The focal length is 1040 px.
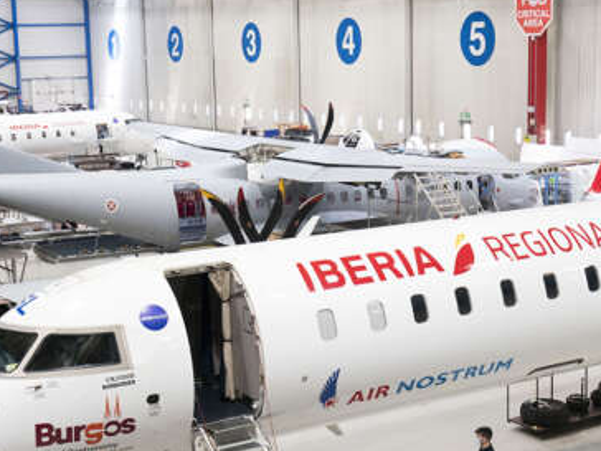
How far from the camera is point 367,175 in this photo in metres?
31.2

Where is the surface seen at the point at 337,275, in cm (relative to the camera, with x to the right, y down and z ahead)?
(55, 73, 1517)

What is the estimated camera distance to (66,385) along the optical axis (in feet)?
43.4

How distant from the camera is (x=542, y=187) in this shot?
3502cm

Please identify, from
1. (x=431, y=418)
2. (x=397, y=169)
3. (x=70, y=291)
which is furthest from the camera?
(x=397, y=169)

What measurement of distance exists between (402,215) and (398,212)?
16cm

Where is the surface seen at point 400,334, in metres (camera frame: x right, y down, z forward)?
(1.47, 1.60, 15.18)

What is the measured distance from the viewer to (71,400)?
13220 millimetres

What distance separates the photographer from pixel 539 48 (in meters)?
45.5

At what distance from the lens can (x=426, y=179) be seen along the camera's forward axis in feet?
110

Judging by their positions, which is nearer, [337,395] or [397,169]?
[337,395]

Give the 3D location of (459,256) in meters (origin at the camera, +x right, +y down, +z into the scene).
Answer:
(2.48, 0.49, 16.11)

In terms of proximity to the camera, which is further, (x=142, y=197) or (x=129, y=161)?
(x=129, y=161)

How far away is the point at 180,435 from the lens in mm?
14126

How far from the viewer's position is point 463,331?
15.7 meters

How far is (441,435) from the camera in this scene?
20054 mm

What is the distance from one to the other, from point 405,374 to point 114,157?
47076 millimetres

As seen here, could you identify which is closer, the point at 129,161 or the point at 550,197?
the point at 550,197

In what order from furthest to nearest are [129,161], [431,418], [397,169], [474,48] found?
[129,161], [474,48], [397,169], [431,418]

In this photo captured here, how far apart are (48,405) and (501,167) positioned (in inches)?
863

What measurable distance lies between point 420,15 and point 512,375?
130 ft

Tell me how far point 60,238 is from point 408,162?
13682mm

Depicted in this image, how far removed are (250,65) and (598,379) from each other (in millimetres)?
49931
